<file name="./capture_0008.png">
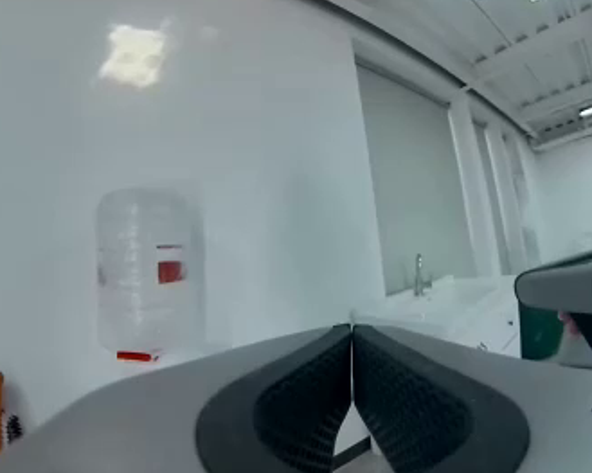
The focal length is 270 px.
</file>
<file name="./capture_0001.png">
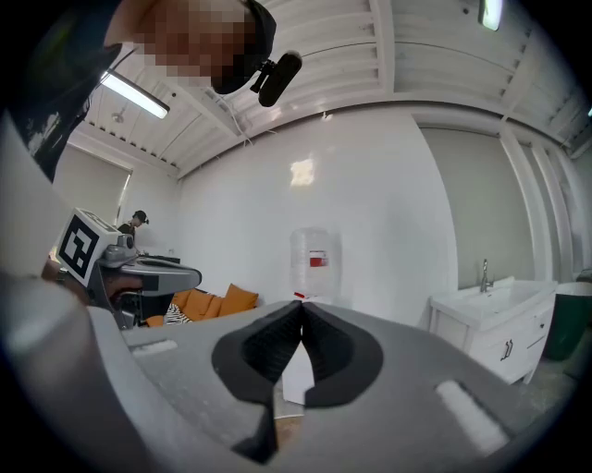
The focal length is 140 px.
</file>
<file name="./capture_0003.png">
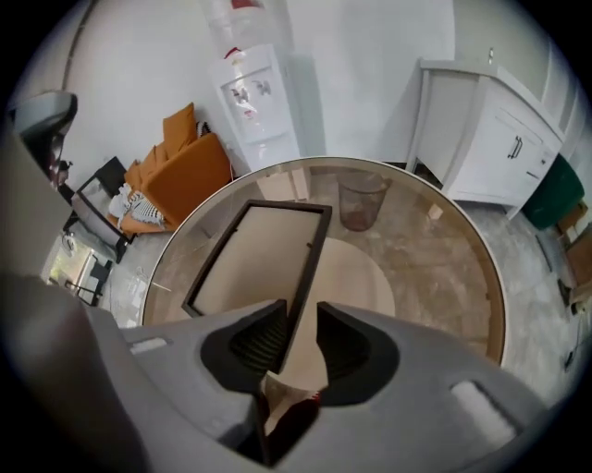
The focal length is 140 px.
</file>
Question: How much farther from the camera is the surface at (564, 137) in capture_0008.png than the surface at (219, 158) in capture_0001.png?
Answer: 1.37m

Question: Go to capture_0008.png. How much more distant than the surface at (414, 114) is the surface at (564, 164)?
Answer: 1.35m

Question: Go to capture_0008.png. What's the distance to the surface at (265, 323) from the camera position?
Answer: 1.14m

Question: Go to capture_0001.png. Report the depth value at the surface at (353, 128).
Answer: 1.23m

